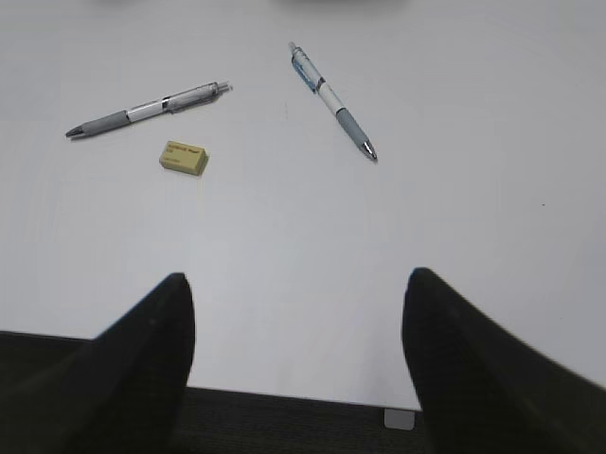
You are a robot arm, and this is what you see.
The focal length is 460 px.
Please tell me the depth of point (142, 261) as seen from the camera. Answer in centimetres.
about 35.5 cm

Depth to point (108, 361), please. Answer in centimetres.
about 7.9 cm

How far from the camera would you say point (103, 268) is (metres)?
about 0.354 m

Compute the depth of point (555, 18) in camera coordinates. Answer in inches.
about 17.9 in

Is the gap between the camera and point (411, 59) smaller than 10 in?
no

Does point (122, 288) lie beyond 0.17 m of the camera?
yes

